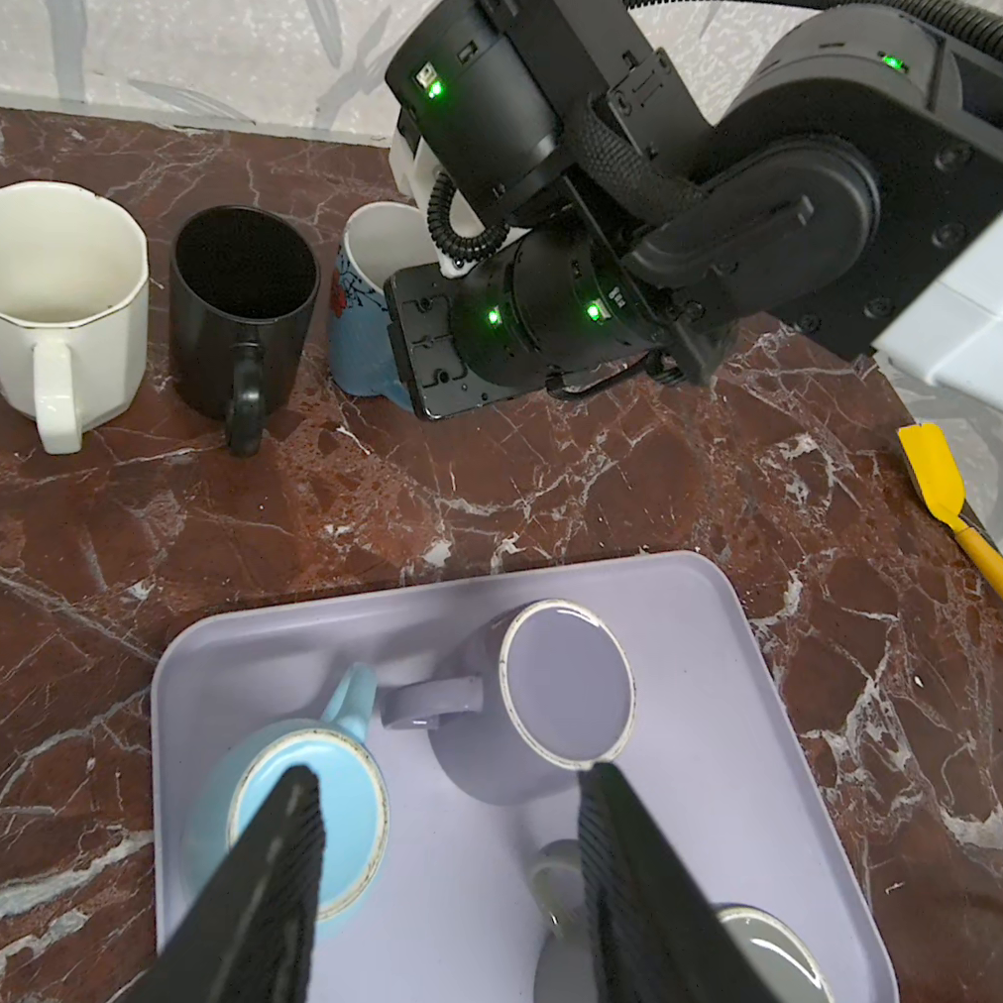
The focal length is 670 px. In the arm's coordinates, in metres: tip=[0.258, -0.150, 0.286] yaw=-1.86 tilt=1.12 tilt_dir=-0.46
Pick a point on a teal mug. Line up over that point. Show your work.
Teal mug: pixel (326, 739)
Going straight down, the gripper lands at: (243, 898)
Gap right in the image ~ 0.013 m
Gap up in the image ~ 0.043 m
Image right, in the arm's axes = (cos(yaw), sin(yaw)) = (cos(-1.86), sin(-1.86)) = (-0.285, -0.958)
Image up, in the arm's axes = (-sin(yaw), cos(yaw)) = (0.958, -0.285)
Move = gap right * image right + gap up * image up = 0.013 * (-0.285, -0.958) + 0.043 * (0.958, -0.285) = (0.037, -0.025) m
Goal = tip + move = (0.258, -0.150) + (0.037, -0.025) = (0.295, -0.175) m
Length of the move = sqrt(0.037**2 + (-0.025)**2) = 0.045 m
Lined up to begin with (within 0.02 m)? 0.045 >= 0.02, so no
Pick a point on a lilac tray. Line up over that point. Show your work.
Lilac tray: pixel (438, 942)
Going straight down, the gripper lands at: (243, 898)
Gap right in the image ~ 0.094 m
Gap up in the image ~ -0.016 m
Image right, in the arm's axes = (cos(yaw), sin(yaw)) = (cos(-1.86), sin(-1.86)) = (-0.285, -0.958)
Image up, in the arm's axes = (-sin(yaw), cos(yaw)) = (0.958, -0.285)
Move = gap right * image right + gap up * image up = 0.094 * (-0.285, -0.958) + (-0.016) * (0.958, -0.285) = (-0.042, -0.085) m
Goal = tip + move = (0.258, -0.150) + (-0.042, -0.085) = (0.216, -0.235) m
Length of the move = sqrt((-0.042)**2 + (-0.085)**2) = 0.095 m
Lined up to begin with (within 0.02 m)? 0.095 >= 0.02, so no
